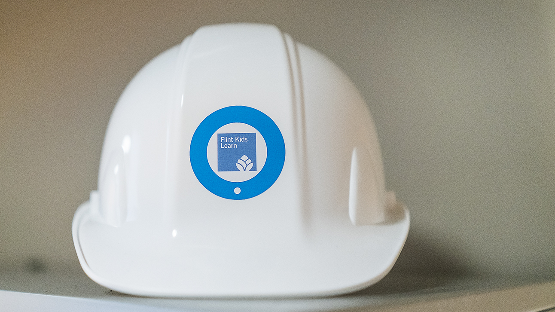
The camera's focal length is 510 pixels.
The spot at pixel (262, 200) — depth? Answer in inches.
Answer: Approx. 13.3 in.
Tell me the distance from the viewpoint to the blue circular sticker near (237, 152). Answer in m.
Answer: Approx. 0.342 m.
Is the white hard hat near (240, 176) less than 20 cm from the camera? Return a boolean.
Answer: False
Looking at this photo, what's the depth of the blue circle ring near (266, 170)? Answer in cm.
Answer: Approx. 34.0 cm.
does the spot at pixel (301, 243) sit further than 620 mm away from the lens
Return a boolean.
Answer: False
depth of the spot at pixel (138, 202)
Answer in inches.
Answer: Approx. 14.2 in.
